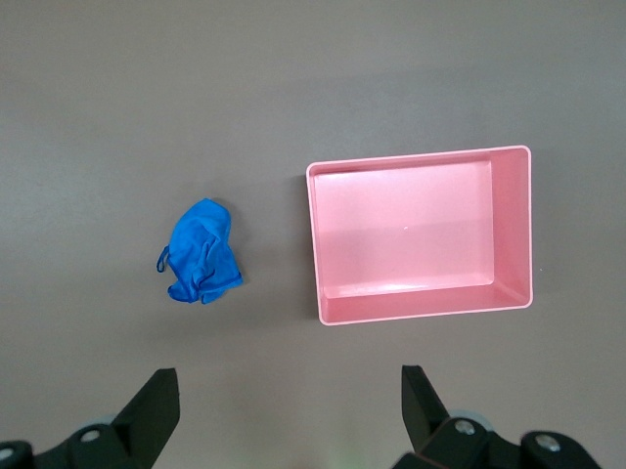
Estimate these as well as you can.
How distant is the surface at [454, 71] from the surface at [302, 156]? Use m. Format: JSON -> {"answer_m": 0.28}
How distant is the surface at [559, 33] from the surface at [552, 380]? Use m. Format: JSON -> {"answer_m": 0.59}
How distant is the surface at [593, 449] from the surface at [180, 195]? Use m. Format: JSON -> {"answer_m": 0.88}
